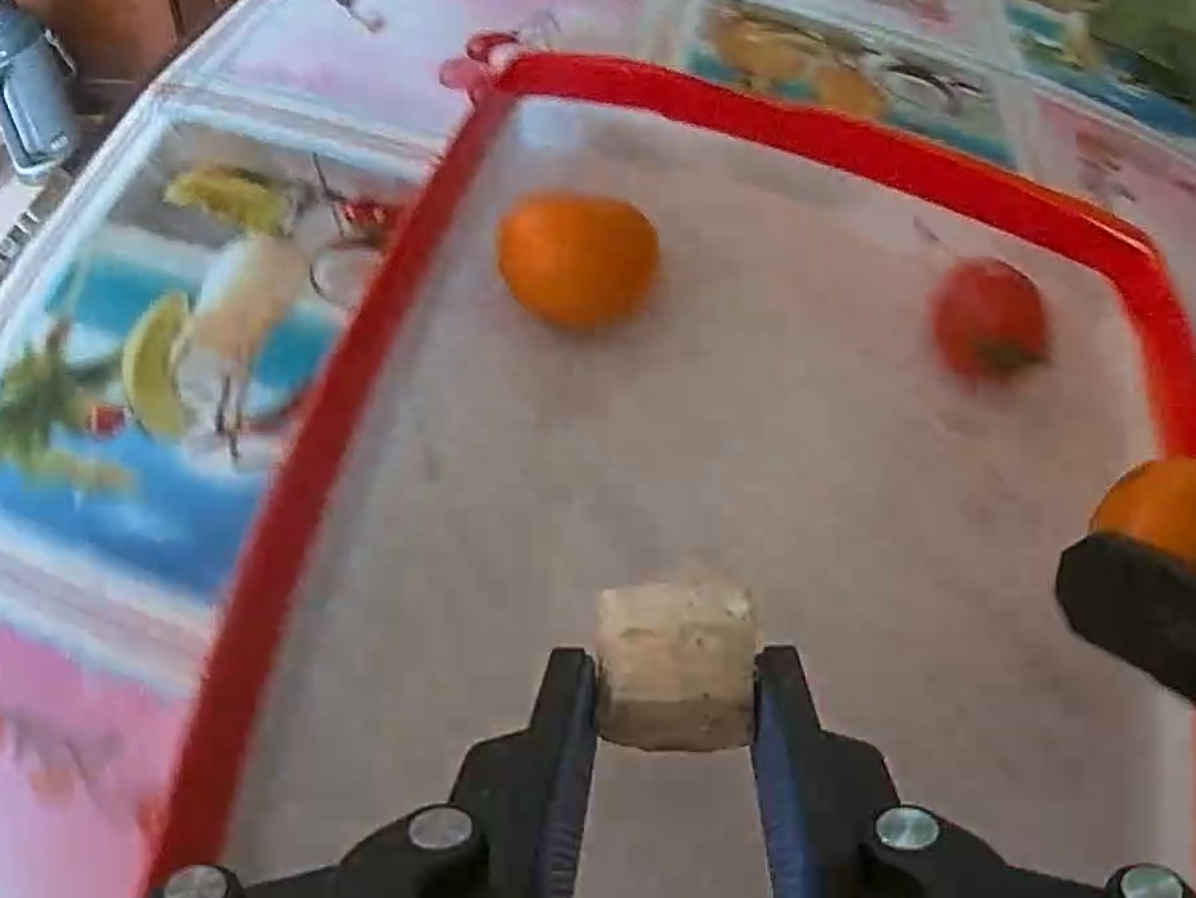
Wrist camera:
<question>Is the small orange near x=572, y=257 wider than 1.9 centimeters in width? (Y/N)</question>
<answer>Y.</answer>
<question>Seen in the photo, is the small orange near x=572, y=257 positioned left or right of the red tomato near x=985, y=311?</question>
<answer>left</answer>
